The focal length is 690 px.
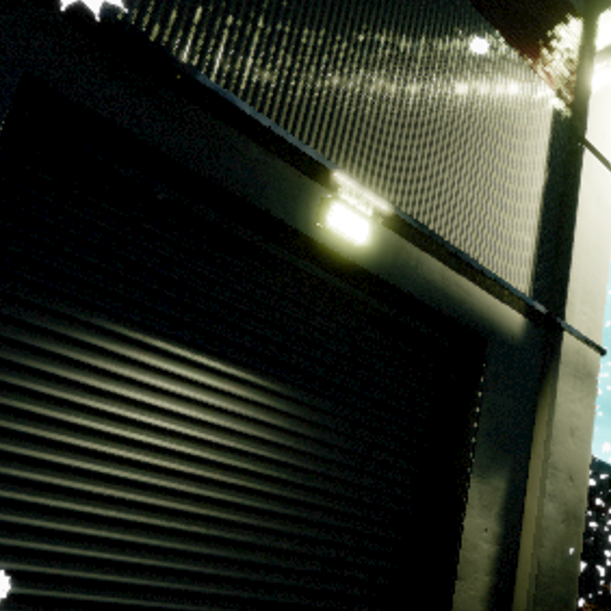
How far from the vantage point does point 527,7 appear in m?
8.46

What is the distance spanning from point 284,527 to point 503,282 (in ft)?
11.0

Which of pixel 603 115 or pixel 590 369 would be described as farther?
pixel 603 115

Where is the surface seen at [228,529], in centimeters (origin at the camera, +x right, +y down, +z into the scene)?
(-59, 176, 535)

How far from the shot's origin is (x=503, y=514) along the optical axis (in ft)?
23.1

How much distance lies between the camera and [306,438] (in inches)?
234

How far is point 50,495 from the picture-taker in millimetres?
4559

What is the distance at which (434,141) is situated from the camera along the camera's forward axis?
23.0ft

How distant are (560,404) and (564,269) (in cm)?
162

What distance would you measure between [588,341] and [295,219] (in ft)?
14.2

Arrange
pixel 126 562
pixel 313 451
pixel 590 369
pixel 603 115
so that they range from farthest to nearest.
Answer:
pixel 603 115 > pixel 590 369 > pixel 313 451 > pixel 126 562

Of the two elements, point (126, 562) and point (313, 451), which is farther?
point (313, 451)

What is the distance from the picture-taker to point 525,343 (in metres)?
7.66

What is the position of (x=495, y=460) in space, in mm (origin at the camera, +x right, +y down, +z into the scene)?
(1999, 1641, 7059)

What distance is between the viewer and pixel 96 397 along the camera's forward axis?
4832 mm

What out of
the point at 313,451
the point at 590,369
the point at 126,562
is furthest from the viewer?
the point at 590,369

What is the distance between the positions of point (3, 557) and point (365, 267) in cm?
355

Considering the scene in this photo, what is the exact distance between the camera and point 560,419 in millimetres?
7568

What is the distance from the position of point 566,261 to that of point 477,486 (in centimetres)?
302

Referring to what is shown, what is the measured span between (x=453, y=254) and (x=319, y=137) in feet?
5.63

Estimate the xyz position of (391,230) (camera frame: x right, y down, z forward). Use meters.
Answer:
(0.81, -0.67, 6.43)

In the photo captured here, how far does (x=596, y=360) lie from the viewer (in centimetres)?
824
